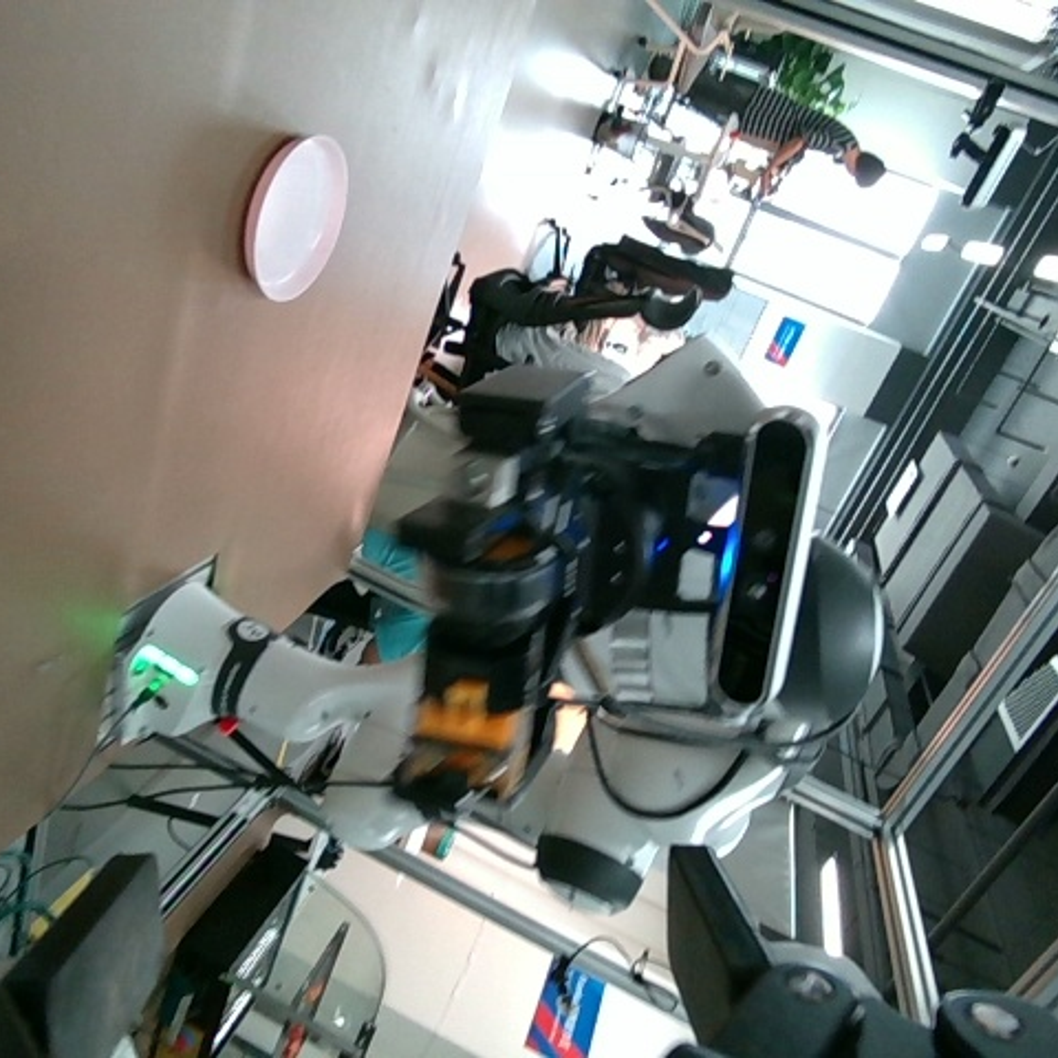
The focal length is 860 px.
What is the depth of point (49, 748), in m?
1.00
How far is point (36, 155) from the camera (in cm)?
62.5
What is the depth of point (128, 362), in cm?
83.3
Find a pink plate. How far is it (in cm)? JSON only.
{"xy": [298, 199], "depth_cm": 98.1}
